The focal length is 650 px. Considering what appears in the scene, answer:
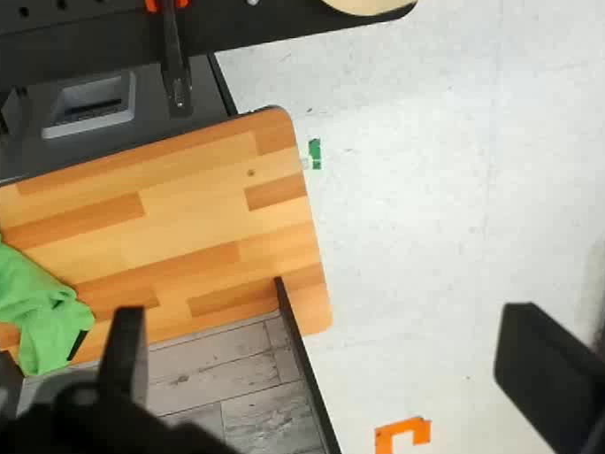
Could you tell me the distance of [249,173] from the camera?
649 mm

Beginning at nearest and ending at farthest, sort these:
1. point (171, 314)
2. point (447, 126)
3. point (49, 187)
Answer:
point (49, 187)
point (171, 314)
point (447, 126)

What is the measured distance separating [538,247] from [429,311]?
253 millimetres

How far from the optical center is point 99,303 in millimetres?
698

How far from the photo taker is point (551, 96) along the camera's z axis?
48.83 inches

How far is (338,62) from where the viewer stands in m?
1.125

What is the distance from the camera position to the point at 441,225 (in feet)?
4.367

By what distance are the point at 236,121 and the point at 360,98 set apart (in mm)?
576

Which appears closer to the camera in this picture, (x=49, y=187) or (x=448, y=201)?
(x=49, y=187)

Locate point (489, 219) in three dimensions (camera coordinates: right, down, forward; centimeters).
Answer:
(36.5, -1.2, 134.5)

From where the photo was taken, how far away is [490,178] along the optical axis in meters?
1.300

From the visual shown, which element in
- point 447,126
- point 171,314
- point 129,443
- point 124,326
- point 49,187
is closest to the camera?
point 129,443

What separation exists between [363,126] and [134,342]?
1.093m

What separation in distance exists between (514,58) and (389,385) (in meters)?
0.758

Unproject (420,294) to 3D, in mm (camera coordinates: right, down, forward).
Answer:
(245, 143, 1406)

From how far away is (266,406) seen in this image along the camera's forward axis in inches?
24.02

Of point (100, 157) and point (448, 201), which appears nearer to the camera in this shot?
point (100, 157)

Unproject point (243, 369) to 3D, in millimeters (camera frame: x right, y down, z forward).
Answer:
(-60, 146, 655)

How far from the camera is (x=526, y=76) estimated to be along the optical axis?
47.65 inches

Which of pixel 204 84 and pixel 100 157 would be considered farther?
pixel 204 84

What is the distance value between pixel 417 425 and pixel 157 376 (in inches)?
42.71

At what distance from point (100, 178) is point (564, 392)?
1.831ft

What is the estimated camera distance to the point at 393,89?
3.840 ft
